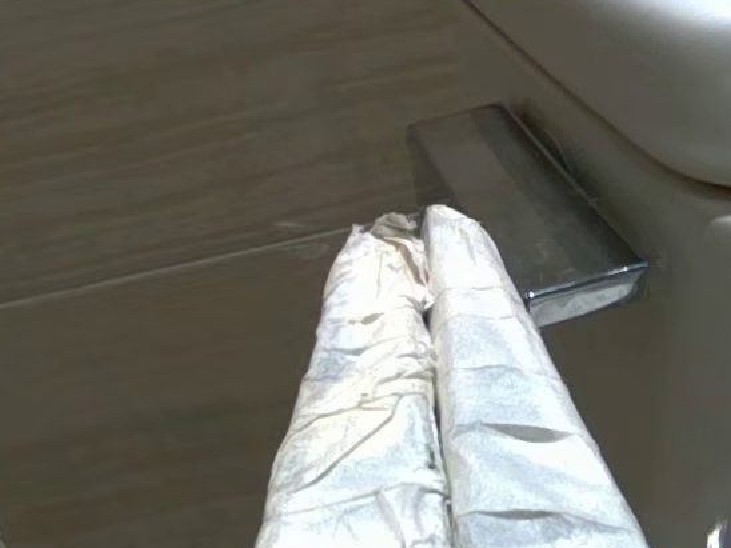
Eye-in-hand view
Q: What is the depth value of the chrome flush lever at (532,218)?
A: 7.2 inches
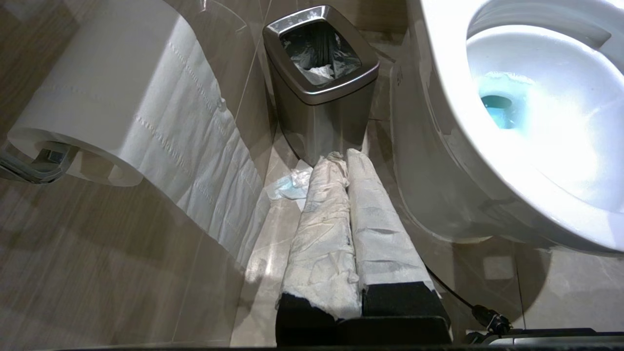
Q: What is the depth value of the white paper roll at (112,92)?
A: 6.7 inches
